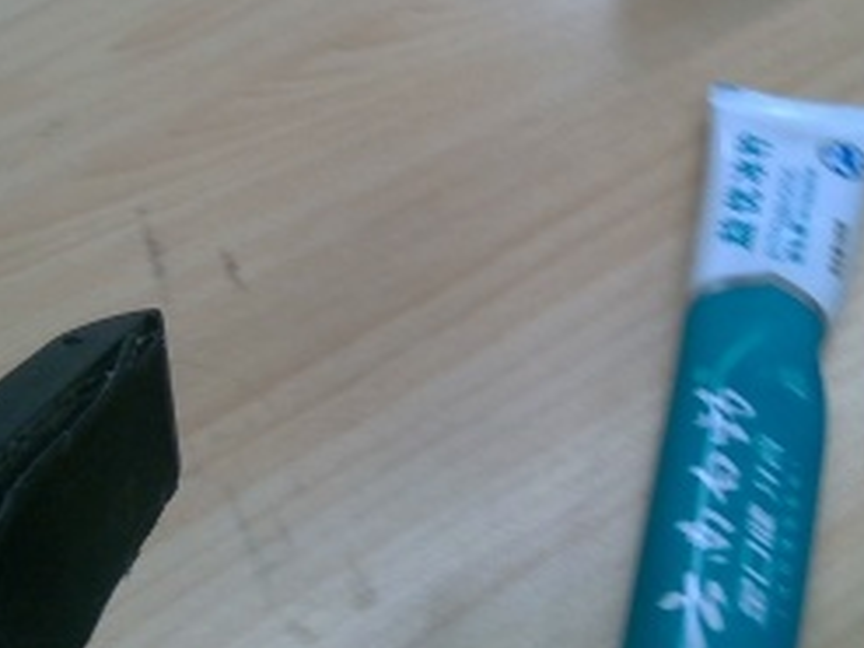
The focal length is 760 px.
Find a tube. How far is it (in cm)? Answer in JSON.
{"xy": [729, 488], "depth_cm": 15.1}
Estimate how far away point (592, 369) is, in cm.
19.4
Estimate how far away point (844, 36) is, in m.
0.230
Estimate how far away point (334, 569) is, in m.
0.180
